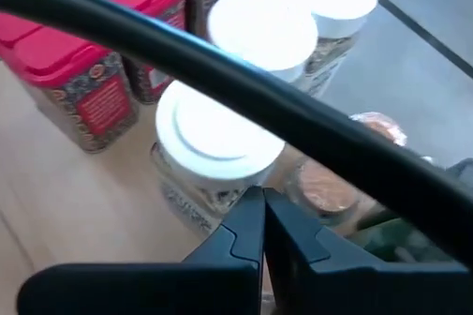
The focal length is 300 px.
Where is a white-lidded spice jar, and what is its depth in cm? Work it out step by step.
Location: (262, 29)
Endpoints: (216, 3), (313, 51)
Span in pixels = sqrt((313 - 216)^2 + (51 - 3)^2) = 108 px
Real span ≈ 4.4 cm
Depth = focal length * real span / span in pixels = 300 * 4.4 / 108 = 12.2 cm
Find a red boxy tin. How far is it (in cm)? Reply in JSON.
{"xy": [71, 72], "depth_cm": 13.7}
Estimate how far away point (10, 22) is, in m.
0.137
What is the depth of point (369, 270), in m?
0.037
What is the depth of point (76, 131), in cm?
17.7
